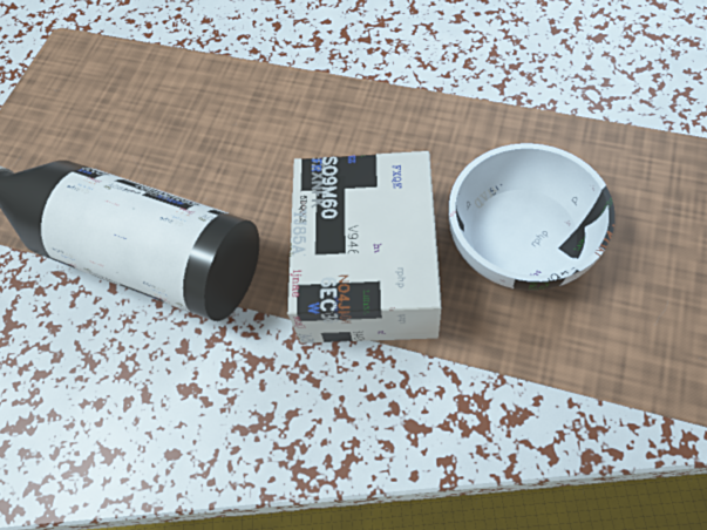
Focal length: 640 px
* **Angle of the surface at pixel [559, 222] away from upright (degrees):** 90
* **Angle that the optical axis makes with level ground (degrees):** 62
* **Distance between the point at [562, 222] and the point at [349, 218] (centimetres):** 15.0
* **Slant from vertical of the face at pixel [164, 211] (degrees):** 73
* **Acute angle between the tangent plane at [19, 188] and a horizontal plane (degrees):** 29
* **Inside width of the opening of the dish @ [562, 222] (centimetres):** 9.5
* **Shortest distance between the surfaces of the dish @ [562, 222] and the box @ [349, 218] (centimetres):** 1.1
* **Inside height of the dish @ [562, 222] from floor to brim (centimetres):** 3.1
